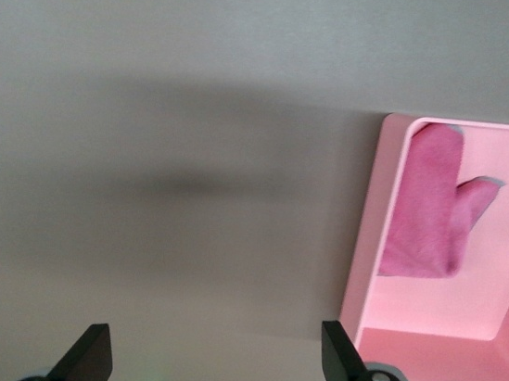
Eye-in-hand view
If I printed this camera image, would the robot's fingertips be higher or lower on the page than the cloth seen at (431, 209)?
Lower.
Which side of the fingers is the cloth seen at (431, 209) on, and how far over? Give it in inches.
Right 9.0 inches.
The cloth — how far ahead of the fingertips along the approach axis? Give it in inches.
About 9.6 inches.
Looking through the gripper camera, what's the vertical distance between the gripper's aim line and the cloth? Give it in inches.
Up 0.7 inches.
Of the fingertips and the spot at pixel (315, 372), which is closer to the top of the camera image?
The fingertips.
